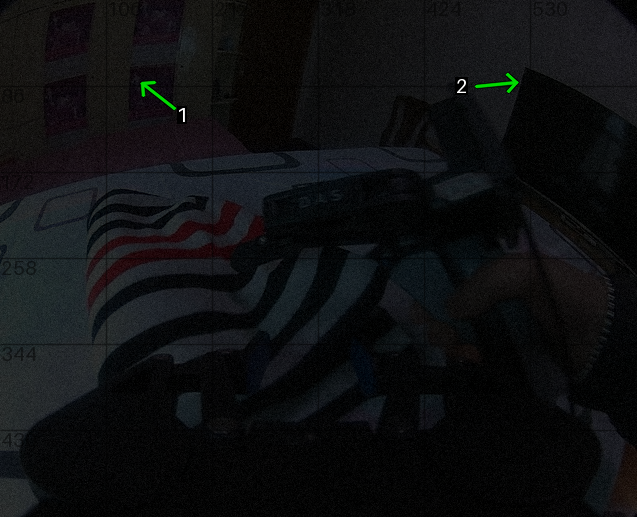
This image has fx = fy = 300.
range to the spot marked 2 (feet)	4.3
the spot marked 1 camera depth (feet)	5.6
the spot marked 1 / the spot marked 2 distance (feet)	9.0
